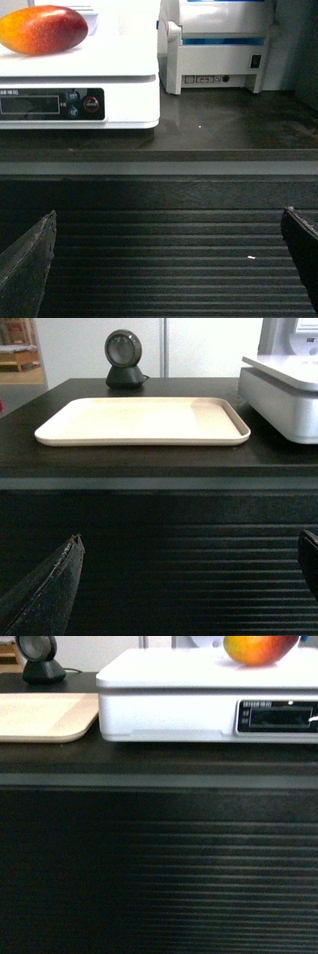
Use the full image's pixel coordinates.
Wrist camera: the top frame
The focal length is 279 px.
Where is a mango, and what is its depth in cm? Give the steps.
Location: (41, 30)
Endpoints: (39, 5), (42, 54)
Size in the image = √((42 − 39)² + (54 − 5)²) = 49 px
Physical size ≈ 5.9 cm
Distance = focal length × physical size / size in the image = 279 × 5.9 / 49 = 33.6 cm
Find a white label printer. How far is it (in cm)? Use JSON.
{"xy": [221, 38], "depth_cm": 44.7}
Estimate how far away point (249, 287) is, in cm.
41.8
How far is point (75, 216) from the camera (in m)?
0.357
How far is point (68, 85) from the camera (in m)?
0.304
